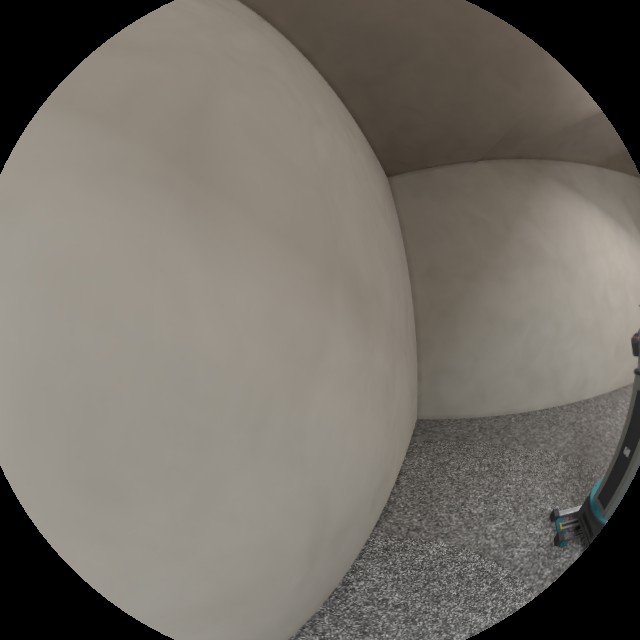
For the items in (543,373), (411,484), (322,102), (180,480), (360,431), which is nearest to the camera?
(180,480)

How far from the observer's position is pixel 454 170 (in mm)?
1893

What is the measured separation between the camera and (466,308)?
1989 mm

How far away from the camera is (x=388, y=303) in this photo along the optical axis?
3.797 ft

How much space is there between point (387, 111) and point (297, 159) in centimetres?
187.8

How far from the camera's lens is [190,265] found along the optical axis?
0.780ft

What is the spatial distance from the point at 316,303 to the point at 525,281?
2604mm

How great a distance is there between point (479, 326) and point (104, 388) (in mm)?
2684

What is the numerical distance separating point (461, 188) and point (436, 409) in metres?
2.78

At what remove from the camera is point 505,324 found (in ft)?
5.68

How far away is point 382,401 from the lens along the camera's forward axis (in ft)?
3.01

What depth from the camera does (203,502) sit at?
0.19 m

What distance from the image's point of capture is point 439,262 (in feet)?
7.01

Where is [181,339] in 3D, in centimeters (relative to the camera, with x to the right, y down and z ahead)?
(-17.1, 2.4, 22.2)

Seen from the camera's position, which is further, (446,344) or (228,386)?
(446,344)

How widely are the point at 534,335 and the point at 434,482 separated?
6.341 ft

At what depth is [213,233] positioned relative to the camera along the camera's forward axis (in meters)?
0.27

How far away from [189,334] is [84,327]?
0.447ft

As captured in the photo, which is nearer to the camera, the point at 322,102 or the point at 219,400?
the point at 219,400

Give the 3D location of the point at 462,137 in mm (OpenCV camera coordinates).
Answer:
(1633, -2091, 1374)

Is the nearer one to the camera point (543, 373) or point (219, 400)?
point (219, 400)

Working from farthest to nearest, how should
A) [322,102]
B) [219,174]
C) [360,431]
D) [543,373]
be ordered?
[543,373] → [322,102] → [360,431] → [219,174]

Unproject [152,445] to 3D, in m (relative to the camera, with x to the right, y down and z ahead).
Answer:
(-0.195, 0.146, 0.160)
